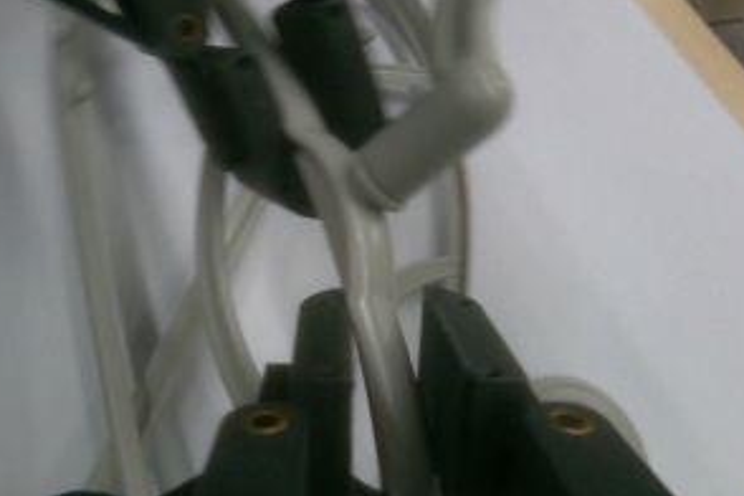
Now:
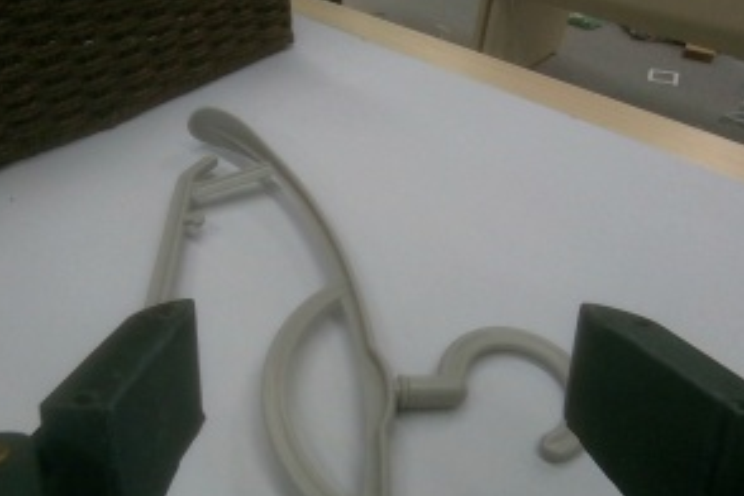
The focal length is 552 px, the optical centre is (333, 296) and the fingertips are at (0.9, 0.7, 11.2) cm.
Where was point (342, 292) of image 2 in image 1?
[451, 272]
